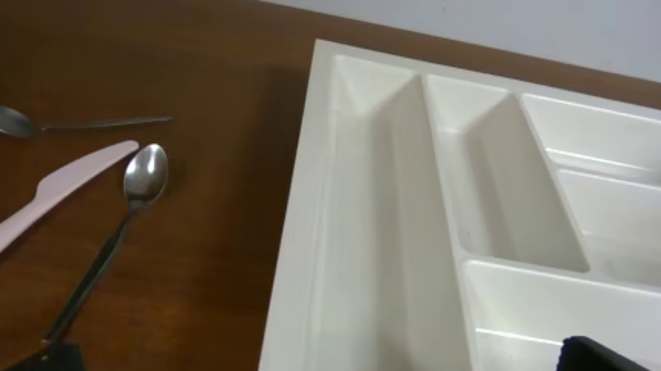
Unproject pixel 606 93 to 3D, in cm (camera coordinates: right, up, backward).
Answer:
(32.3, 10.7, -58.1)

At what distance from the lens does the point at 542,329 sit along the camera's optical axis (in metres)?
0.283

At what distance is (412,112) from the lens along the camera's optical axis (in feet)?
1.287

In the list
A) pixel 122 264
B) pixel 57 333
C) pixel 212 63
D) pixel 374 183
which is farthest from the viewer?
pixel 212 63

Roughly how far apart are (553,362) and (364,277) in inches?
4.62

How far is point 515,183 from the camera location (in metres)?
0.365

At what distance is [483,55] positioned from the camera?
1.942 feet

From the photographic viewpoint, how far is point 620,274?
345 millimetres

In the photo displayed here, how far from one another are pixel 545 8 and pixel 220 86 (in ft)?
1.321

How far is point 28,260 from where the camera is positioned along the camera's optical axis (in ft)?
0.861

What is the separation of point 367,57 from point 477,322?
231mm

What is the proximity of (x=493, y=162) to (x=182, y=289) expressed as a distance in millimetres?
263

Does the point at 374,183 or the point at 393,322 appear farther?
the point at 374,183

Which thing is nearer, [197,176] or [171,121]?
[197,176]

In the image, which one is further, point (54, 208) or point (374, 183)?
point (374, 183)

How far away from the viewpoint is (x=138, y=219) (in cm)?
29.9

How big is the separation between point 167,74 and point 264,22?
0.157m

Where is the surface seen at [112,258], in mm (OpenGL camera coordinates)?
(-122, -41, -274)

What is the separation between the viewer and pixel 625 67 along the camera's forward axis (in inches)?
24.81

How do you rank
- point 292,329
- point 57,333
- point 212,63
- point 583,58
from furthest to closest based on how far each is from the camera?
1. point 583,58
2. point 212,63
3. point 57,333
4. point 292,329

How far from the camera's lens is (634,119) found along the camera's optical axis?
0.427 metres

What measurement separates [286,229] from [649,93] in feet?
1.856

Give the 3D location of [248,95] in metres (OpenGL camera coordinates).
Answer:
(-0.071, 0.077, -0.426)
